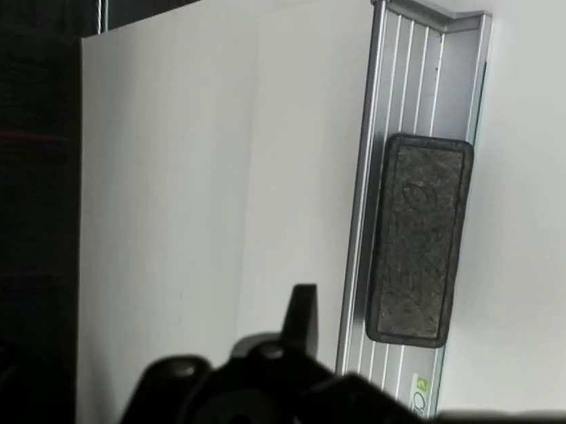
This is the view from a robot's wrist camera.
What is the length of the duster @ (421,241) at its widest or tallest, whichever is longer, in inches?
around 5.2 inches
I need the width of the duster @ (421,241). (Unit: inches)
around 2.2 inches
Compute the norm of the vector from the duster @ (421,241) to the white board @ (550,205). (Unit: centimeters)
around 8.4 centimeters
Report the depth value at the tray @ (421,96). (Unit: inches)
around 13.2 inches
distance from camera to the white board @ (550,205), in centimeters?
around 31.4 centimeters
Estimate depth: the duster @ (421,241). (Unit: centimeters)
around 31.5 centimeters
